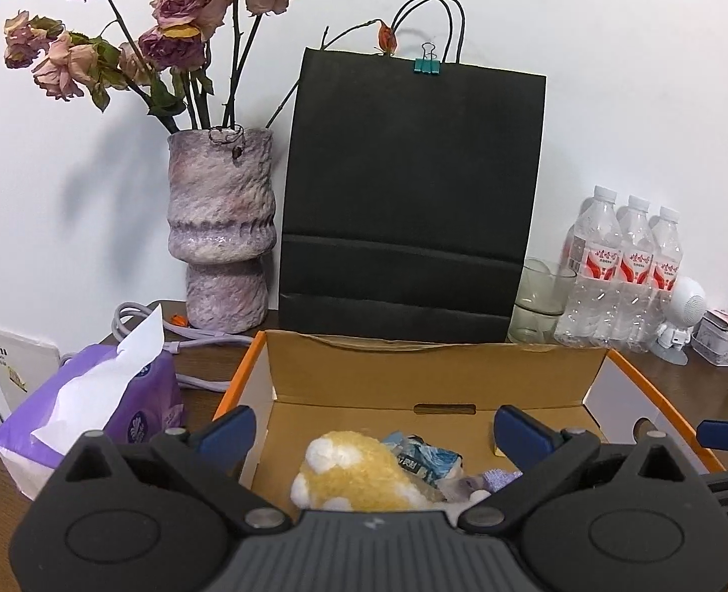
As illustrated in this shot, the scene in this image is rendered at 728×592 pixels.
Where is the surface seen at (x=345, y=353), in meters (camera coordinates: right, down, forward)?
(-0.015, 0.047, 0.302)

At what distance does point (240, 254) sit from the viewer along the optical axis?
1.276ft

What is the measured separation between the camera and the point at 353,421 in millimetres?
305

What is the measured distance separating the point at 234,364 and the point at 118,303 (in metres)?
0.358

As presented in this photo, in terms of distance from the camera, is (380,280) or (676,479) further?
(380,280)

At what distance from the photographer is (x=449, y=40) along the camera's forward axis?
1.261 feet

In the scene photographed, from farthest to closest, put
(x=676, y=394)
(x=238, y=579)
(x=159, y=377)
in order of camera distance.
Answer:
(x=676, y=394) > (x=159, y=377) > (x=238, y=579)

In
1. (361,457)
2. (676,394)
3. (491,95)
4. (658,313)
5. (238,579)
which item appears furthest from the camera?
(658,313)

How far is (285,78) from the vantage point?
0.419 meters

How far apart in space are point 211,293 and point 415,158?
0.884ft

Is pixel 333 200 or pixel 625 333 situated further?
pixel 625 333

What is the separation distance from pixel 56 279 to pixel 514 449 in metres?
0.798

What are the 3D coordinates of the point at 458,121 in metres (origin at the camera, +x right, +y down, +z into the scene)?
(0.091, -0.173, 0.334)

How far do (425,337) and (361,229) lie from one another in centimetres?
13.5

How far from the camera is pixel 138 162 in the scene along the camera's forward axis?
473mm

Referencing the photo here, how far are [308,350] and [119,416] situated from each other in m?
0.159

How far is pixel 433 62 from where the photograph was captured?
32.6 centimetres

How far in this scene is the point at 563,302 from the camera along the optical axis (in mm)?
446

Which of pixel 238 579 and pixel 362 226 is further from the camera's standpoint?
pixel 362 226

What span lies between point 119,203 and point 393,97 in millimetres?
453

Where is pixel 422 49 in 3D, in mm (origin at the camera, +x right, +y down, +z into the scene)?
(71, -314, 396)

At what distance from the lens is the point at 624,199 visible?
17.12 inches

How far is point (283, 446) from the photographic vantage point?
270 millimetres
